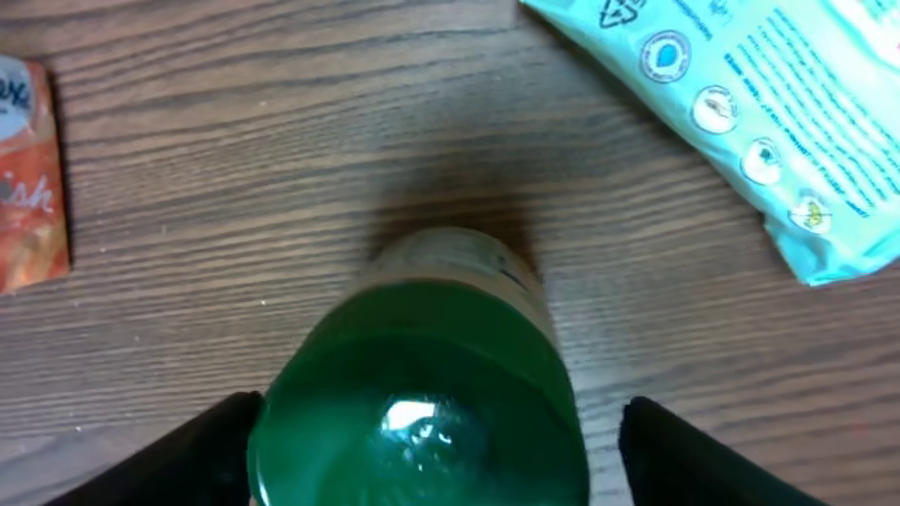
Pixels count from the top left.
How far should the hand move laterally to line up with the light blue pack located at (746, 113)?
Right: 7.8 centimeters
fingertips to the green bottle located at (423, 380), full move in tool frame pls
Left: 0.3 centimeters / up: 2.6 centimeters / back: 1.9 centimeters
If we only count the gripper's forward direction, how far is the light blue pack located at (746, 113) from the fingertips?
5.1 centimeters
